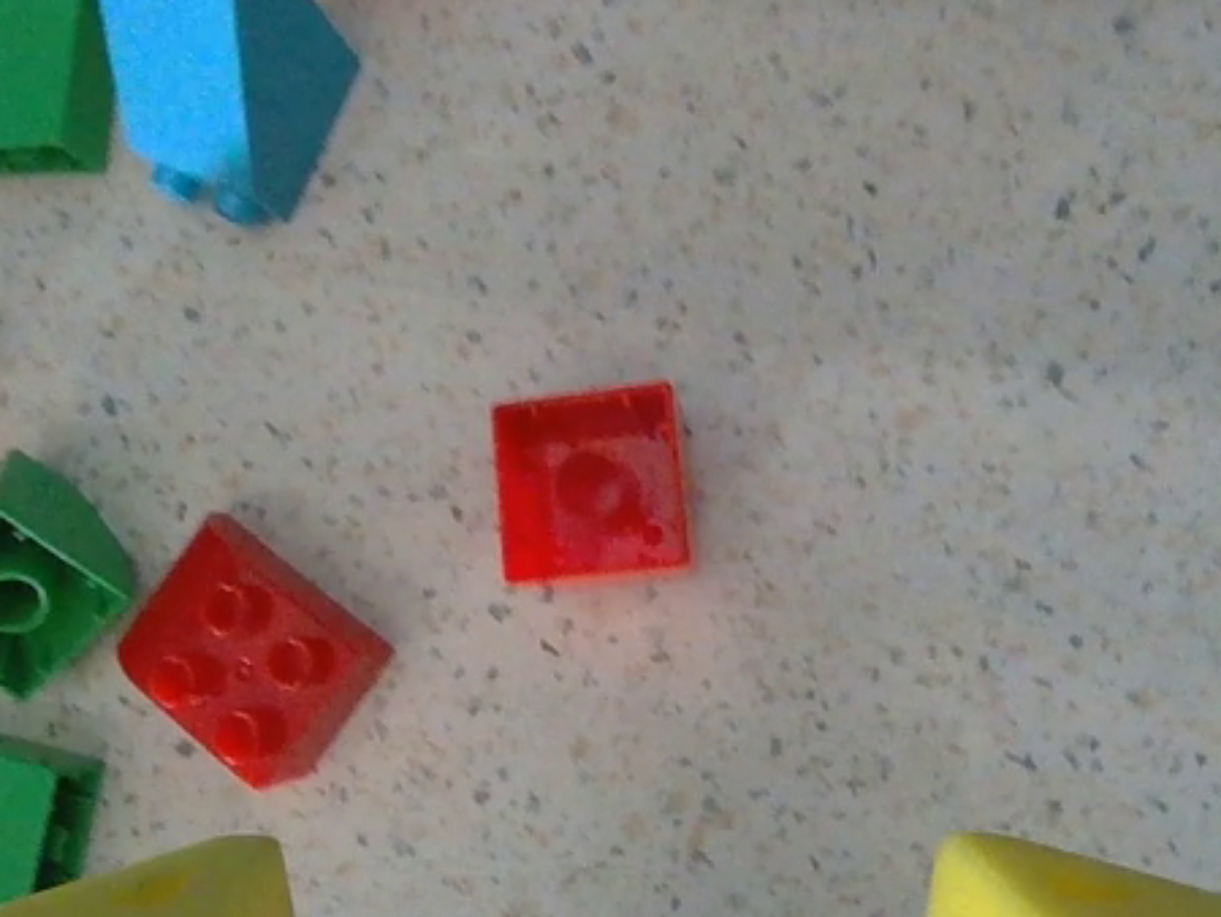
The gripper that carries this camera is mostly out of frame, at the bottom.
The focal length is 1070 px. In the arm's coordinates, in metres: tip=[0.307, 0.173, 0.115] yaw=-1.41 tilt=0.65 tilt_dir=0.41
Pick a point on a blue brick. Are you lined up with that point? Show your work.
Blue brick: at (234, 69)
Where the gripper would land if lowered straight down: (706, 779)
Offset right in the image ≈ -0.078 m
Offset up in the image ≈ 0.127 m
Image right, in the arm's axes = (cos(yaw), sin(yaw)) = (cos(-1.41), sin(-1.41)) = (0.160, -0.987)
Image up, in the arm's axes = (-sin(yaw), cos(yaw)) = (0.987, 0.160)
Move = offset right × image right + offset up × image up = -0.078 × (0.160, -0.987) + 0.127 × (0.987, 0.160) = (0.113, 0.097) m
Target = tip + move = (0.307, 0.173) + (0.113, 0.097) = (0.420, 0.270) m
Distance to move = √(0.113² + 0.097²) = 0.149 m
Lined up (within 0.02 m)? 0.149 ≥ 0.02, so no
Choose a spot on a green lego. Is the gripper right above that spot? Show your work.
Green lego: at (17, 584)
Where the gripper would land if lowered straight down: (706, 779)
Offset right in the image ≈ -0.135 m
Offset up in the image ≈ 0.037 m
Image right, in the arm's axes = (cos(yaw), sin(yaw)) = (cos(-1.41), sin(-1.41)) = (0.160, -0.987)
Image up, in the arm's axes = (-sin(yaw), cos(yaw)) = (0.987, 0.160)
Move = offset right × image right + offset up × image up = -0.135 × (0.160, -0.987) + 0.037 × (0.987, 0.160) = (0.015, 0.139) m
Target = tip + move = (0.307, 0.173) + (0.015, 0.139) = (0.322, 0.312) m
Distance to move = √(0.015² + 0.139²) = 0.140 m
Lined up (within 0.02 m)? 0.140 ≥ 0.02, so no
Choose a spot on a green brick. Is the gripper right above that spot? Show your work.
Green brick: at (28, 96)
Where the gripper would land if lowered straight down: (706, 779)
Offset right in the image ≈ -0.137 m
Offset up in the image ≈ 0.140 m
Image right, in the arm's axes = (cos(yaw), sin(yaw)) = (cos(-1.41), sin(-1.41)) = (0.160, -0.987)
Image up, in the arm's axes = (-sin(yaw), cos(yaw)) = (0.987, 0.160)
Move = offset right × image right + offset up × image up = -0.137 × (0.160, -0.987) + 0.140 × (0.987, 0.160) = (0.116, 0.158) m
Target = tip + move = (0.307, 0.173) + (0.116, 0.158) = (0.423, 0.331) m
Distance to move = √(0.116² + 0.158²) = 0.196 m
Lined up (within 0.02 m)? 0.196 ≥ 0.02, so no
